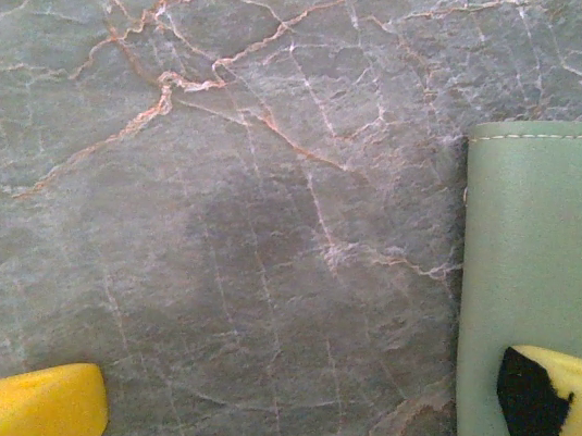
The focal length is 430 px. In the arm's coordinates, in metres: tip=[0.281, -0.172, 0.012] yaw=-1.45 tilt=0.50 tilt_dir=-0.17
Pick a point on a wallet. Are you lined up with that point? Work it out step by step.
Wallet: pixel (554, 254)
Where the gripper would land: (295, 363)
Offset right in the image ~ 0.054 m
Offset up in the image ~ 0.025 m
Image right, in the arm's axes = (cos(yaw), sin(yaw)) = (cos(-1.45), sin(-1.45)) = (0.121, -0.993)
Image up, in the arm's axes = (-sin(yaw), cos(yaw)) = (0.993, 0.121)
Move = offset right * image right + offset up * image up = 0.054 * (0.121, -0.993) + 0.025 * (0.993, 0.121) = (0.031, -0.051) m
New position = tip + move = (0.281, -0.172) + (0.031, -0.051) = (0.312, -0.223) m
Distance to move = sqrt(0.031**2 + (-0.051)**2) = 0.060 m
Lined up (within 0.02 m)? 0.060 >= 0.02, so no
